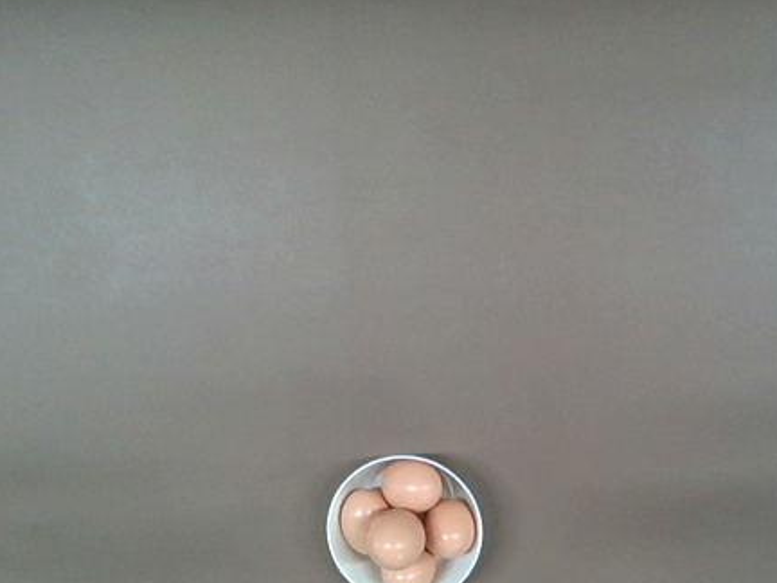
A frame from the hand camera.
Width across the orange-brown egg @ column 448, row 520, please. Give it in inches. 1.4 inches
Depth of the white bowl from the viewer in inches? 21.3 inches
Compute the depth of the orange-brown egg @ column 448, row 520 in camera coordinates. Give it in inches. 20.4 inches
